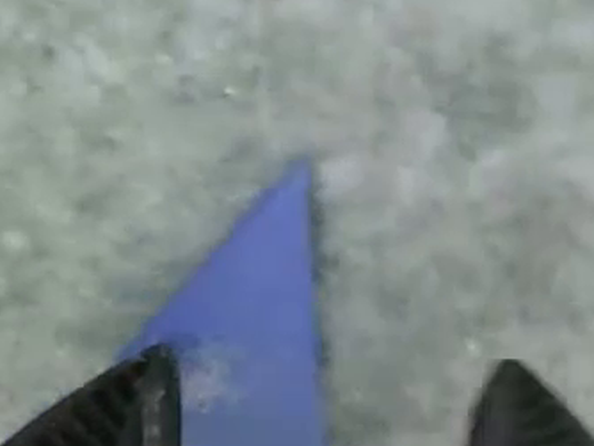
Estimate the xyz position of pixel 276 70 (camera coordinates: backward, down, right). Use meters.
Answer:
(-0.119, -0.022, -0.003)

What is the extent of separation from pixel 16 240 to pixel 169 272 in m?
0.025

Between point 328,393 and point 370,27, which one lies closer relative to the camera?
point 370,27

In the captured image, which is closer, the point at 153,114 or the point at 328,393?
the point at 153,114

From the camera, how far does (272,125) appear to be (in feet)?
0.404

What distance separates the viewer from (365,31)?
11.8 cm

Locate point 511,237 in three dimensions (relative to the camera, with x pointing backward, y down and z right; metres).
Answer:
(-0.139, 0.002, 0.035)

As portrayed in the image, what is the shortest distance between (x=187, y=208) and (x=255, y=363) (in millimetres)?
31

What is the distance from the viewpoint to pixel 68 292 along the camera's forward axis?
0.130m

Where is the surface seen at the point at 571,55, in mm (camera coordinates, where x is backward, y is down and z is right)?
(-126, -25, 41)

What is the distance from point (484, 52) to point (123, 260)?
0.064 m

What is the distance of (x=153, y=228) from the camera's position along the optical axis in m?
0.128

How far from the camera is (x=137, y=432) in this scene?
11.1 cm

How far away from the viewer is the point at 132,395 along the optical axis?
0.114 m

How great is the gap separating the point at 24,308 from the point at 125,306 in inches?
0.66

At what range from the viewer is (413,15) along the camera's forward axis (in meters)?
0.119

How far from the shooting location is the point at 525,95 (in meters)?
0.128

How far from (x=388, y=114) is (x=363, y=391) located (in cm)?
5.4

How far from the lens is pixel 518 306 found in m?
0.146

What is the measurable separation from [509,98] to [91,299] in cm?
7.3

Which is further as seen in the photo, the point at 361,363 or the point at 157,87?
the point at 361,363
